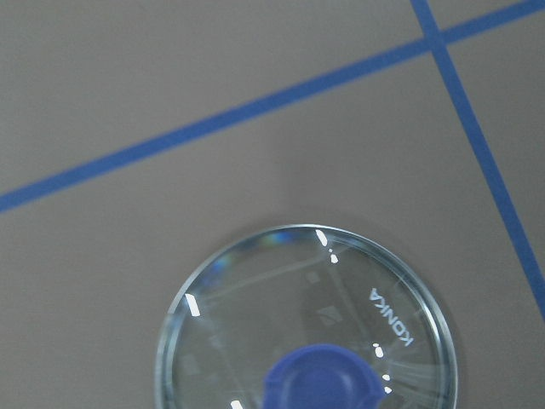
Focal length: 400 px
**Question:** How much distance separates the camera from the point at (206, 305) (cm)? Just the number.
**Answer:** 24.0

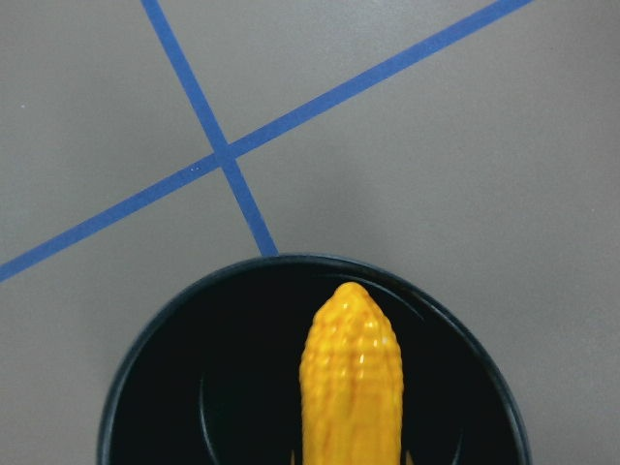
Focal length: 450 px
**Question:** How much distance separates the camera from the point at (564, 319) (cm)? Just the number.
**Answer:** 24.3

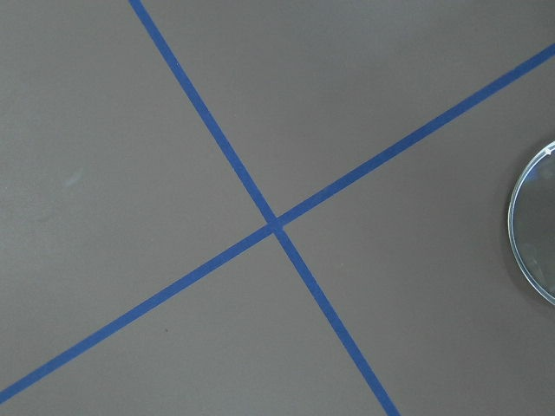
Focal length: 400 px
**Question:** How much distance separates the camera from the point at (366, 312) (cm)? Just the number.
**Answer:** 37.5

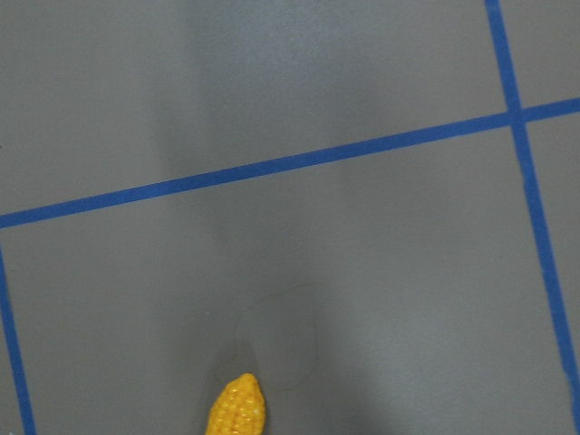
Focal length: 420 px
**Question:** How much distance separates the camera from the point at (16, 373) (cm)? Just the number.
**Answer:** 32.3

